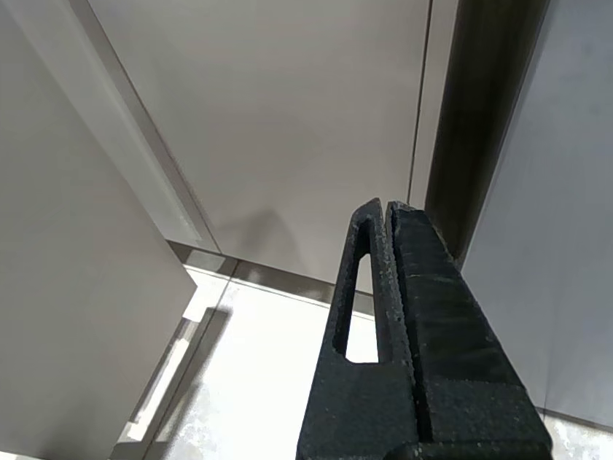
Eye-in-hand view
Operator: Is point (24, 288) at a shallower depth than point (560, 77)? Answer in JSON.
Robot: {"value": false}
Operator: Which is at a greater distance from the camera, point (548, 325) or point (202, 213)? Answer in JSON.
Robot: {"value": "point (202, 213)"}
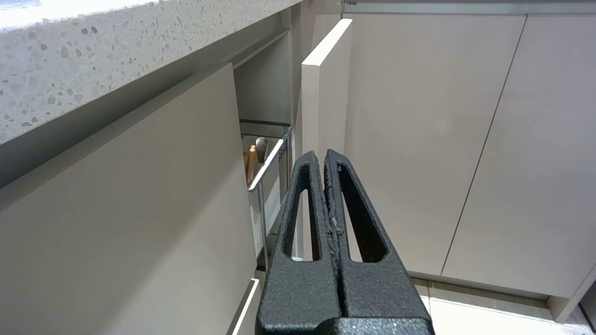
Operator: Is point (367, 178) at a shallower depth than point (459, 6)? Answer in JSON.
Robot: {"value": false}
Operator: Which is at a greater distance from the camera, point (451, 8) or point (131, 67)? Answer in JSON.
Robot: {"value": "point (451, 8)"}
